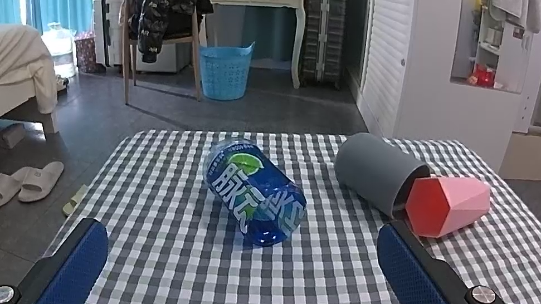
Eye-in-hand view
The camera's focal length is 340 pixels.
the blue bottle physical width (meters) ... 0.060
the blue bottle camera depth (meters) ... 0.292
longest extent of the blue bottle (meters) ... 0.118
